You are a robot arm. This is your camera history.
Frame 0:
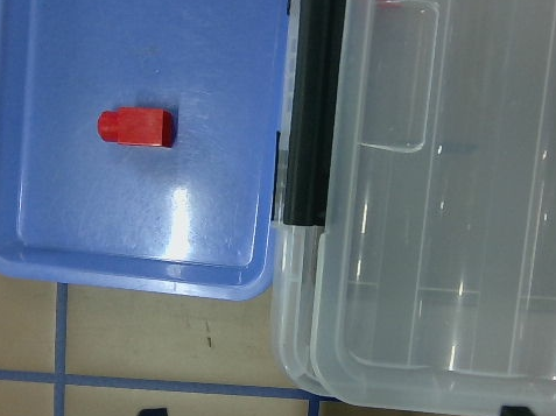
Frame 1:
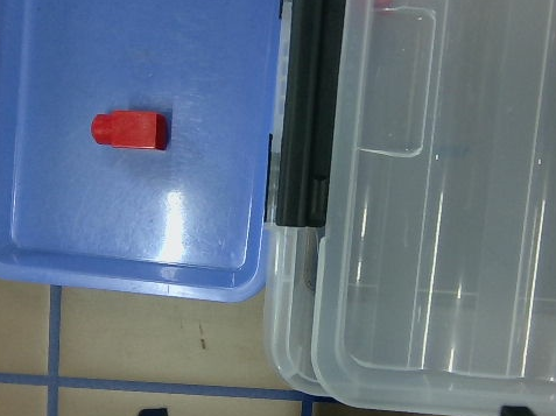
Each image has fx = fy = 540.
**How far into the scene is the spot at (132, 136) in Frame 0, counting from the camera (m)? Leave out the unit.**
0.463

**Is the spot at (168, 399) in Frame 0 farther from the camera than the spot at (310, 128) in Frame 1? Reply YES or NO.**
YES.

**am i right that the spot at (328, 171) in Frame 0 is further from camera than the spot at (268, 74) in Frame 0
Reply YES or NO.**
NO.

